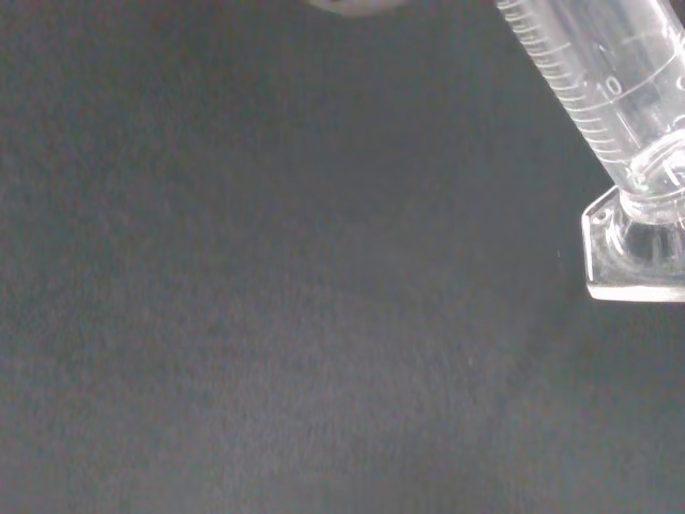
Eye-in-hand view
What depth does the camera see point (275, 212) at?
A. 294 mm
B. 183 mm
A. 294 mm
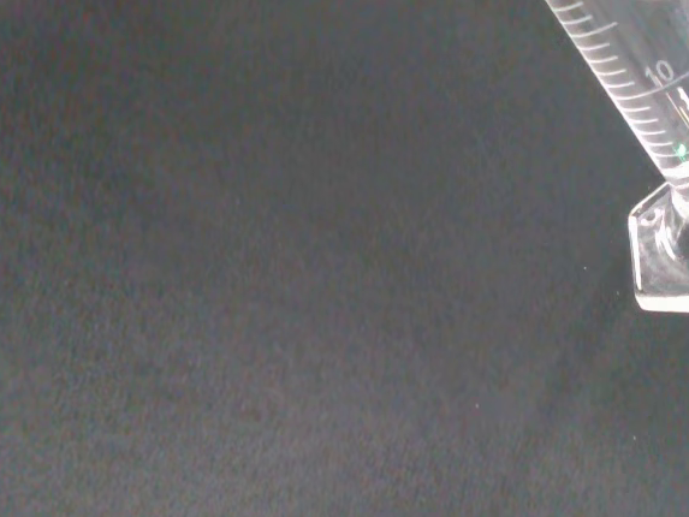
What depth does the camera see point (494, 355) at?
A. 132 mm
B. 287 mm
B. 287 mm
